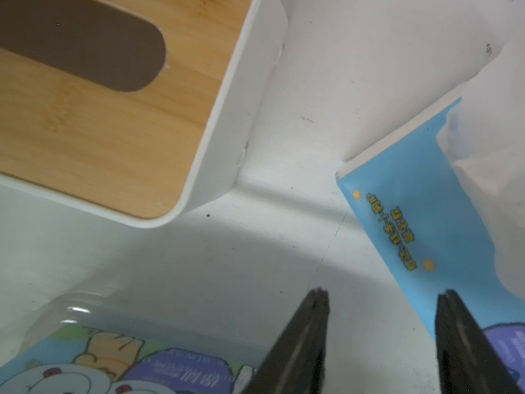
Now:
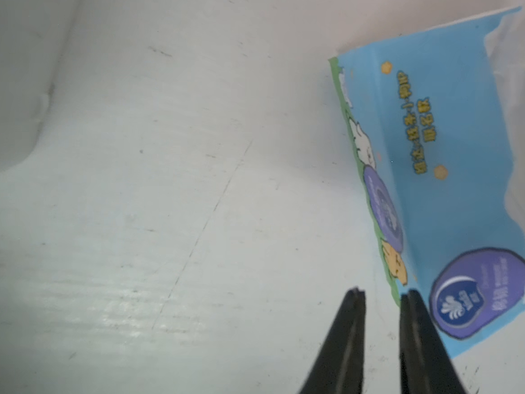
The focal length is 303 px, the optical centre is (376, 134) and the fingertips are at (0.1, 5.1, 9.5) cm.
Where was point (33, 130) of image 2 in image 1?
[235, 172]
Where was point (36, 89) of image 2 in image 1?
[241, 146]
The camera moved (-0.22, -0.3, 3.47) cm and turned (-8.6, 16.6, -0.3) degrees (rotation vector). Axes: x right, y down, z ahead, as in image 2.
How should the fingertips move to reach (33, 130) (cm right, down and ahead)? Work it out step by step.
Match in image 1: (235, 172)
Lens distortion: small
With the camera's turn undone = (235, 172) rotated by (8.6, -16.6, 0.3) degrees = (109, 128)
Shift in x = 109 - 33 = 76 px
Pixels from centre = 109 - 376 = -267 px
Depth = (focal length × move right - pixels from centre × move ahead) / shift = (303 × (-0.22) - (-267) × 3.47) / 76 = (-66.66 - (-926.49)) / 76 = 859.83 / 76 = 11.3 cm
Right of the camera = (x - centre x) × depth / focal length = (33 - 376) × 11.3 / 303 = -12.8 cm
Down from the camera = (y - centre y) × depth / focal length = (130 - 134) × 11.3 / 303 = -0.1 cm
Offset = (right, down, depth) - fingertips = (-12.8, -0.1, 11.3) - (0.1, 5.1, 9.5) = (-12.9, -5.2, 1.8) cm
Between the fingers? no
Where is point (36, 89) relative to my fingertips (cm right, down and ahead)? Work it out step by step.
Match in image 1: (241, 146)
Lens distortion: small
With the camera's turn undone = (241, 146) rotated by (8.6, -16.6, 0.3) degrees = (115, 97)
Shift in x = 115 - 36 = 79 px
Pixels from centre = 115 - 376 = -261 px
Depth = (focal length × move right - pixels from centre × move ahead) / shift = (303 × (-0.22) - (-261) × 3.47) / 79 = (-66.66 - (-905.67)) / 79 = 839.01 / 79 = 10.6 cm
Right of the camera = (x - centre x) × depth / focal length = (36 - 376) × 10.6 / 303 = -11.9 cm
Down from the camera = (y - centre y) × depth / focal length = (89 - 134) × 10.6 / 303 = -1.6 cm
Offset = (right, down, depth) - fingertips = (-11.9, -1.6, 10.6) - (0.1, 5.1, 9.5) = (-12.0, -6.7, 1.1) cm
Between the fingers? no
